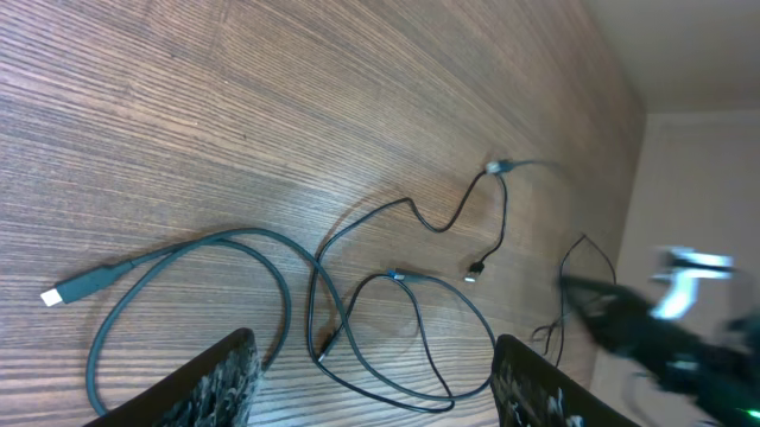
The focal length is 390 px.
Tell me whether the plug at column 476, row 268 sits left of the fingers. Write 1 for yes and 0 for no. Answer: 0
